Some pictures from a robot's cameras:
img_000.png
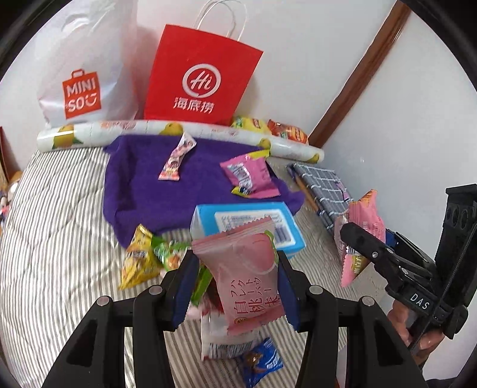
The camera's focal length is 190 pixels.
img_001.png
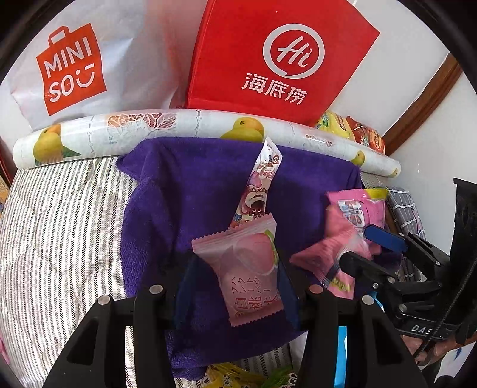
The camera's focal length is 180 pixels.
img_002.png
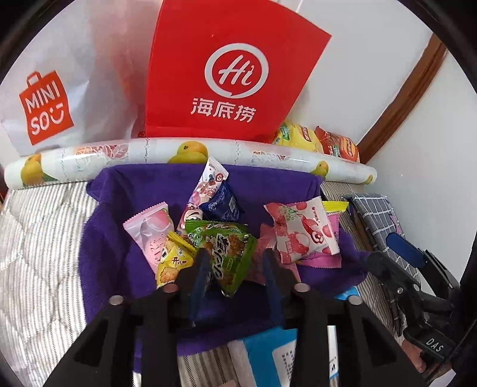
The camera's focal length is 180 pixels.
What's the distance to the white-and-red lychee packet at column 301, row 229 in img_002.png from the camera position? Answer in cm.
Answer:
17.3
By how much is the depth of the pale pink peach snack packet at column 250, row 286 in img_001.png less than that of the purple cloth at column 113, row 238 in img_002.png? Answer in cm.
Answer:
4.2
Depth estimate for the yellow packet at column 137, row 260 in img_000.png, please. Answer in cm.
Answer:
16.0
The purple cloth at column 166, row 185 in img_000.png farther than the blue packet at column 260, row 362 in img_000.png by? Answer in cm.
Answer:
15.4
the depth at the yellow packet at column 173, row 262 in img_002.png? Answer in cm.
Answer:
15.0
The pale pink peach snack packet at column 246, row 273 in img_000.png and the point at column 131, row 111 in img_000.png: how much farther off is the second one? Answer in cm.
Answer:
24.0
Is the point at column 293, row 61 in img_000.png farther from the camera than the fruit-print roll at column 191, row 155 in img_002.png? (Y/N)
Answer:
Y
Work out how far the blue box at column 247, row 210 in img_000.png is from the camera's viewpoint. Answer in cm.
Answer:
26.4
